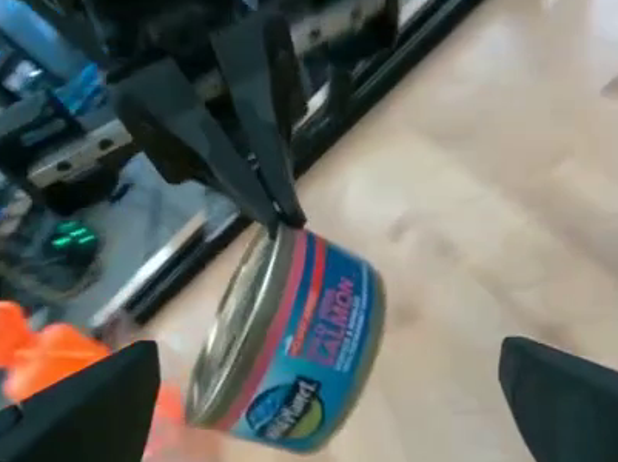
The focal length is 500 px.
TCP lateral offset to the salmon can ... 7 millimetres to the left.
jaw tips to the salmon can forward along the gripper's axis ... 39 millimetres.
